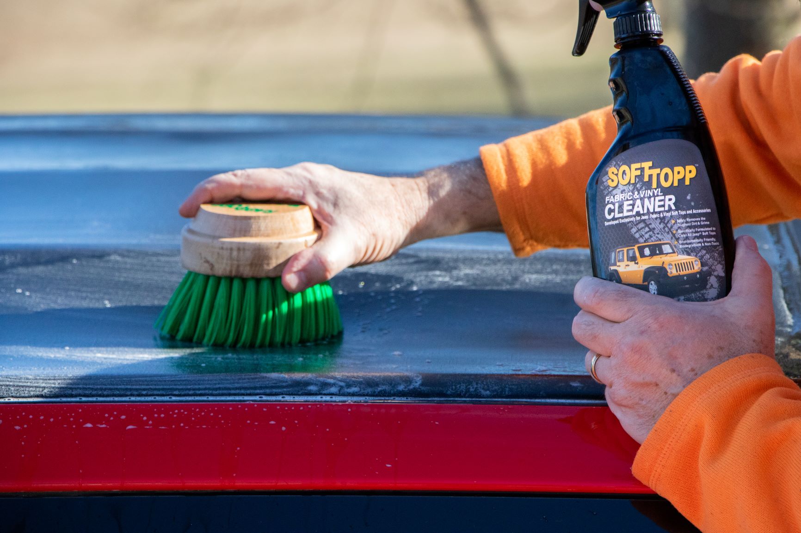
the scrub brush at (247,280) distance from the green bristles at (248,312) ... 24 mm
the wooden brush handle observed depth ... 828 mm
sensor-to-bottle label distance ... 700 mm
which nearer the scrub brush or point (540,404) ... point (540,404)
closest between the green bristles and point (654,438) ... point (654,438)
